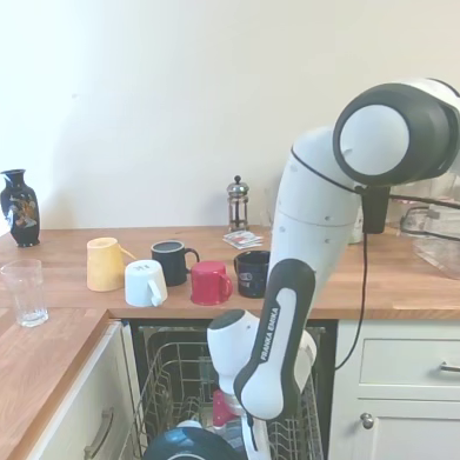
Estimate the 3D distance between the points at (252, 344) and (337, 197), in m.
0.293
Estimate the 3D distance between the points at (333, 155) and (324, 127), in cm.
5.0
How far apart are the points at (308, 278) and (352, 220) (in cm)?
9.7
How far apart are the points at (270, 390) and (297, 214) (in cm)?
25.0
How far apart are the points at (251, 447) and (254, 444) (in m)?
0.016
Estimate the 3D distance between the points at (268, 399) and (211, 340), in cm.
15.6
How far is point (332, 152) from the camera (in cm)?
57.7
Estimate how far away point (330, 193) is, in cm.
59.2
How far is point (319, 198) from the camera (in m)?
0.597
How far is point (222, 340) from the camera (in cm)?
77.3
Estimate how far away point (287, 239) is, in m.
0.634
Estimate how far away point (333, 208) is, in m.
0.600
